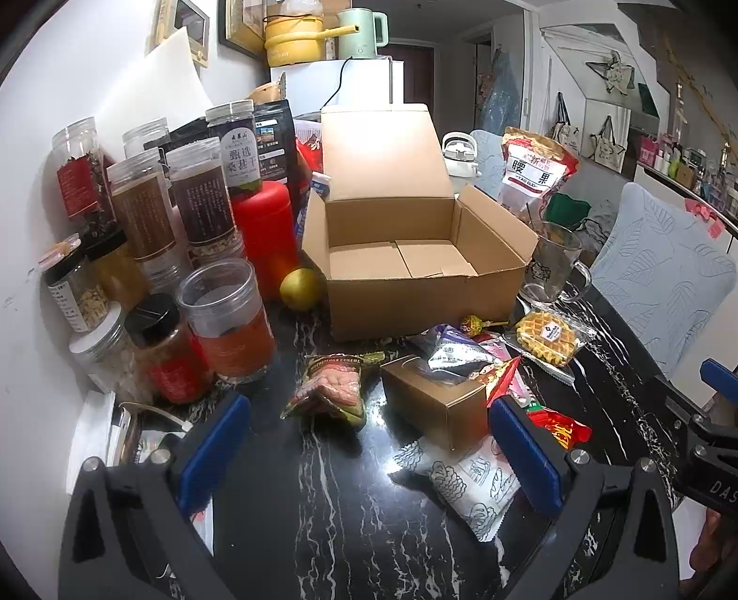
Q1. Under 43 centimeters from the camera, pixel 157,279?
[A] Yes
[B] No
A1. A

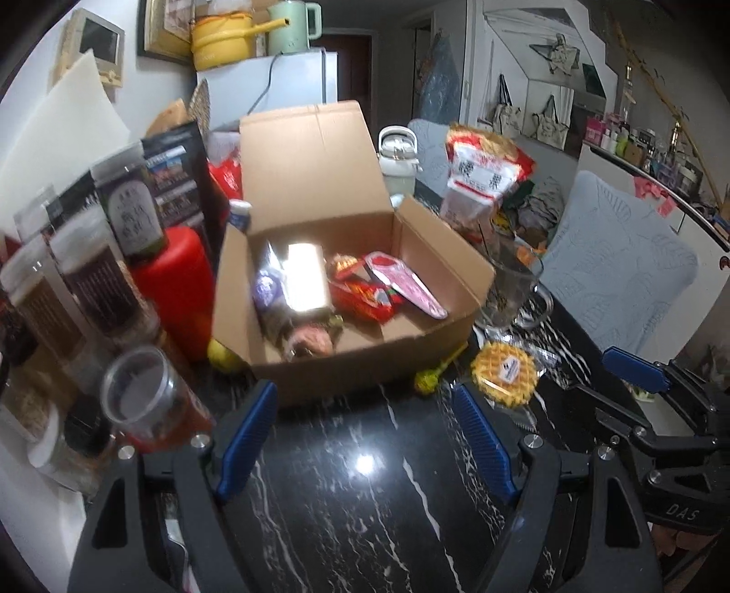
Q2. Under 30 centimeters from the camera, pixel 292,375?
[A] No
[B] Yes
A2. B

